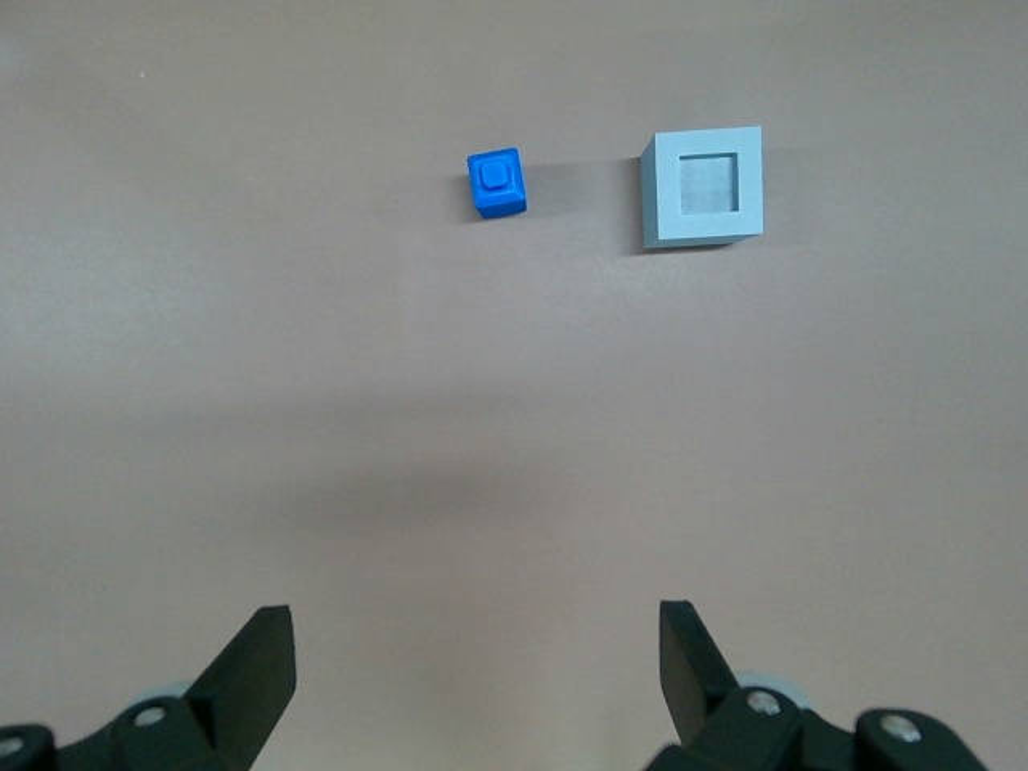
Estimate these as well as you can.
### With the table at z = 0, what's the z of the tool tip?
468 mm.

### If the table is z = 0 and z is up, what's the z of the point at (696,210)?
63 mm.

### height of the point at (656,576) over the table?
0 mm.

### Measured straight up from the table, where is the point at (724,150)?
71 mm.

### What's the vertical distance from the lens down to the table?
616 mm.

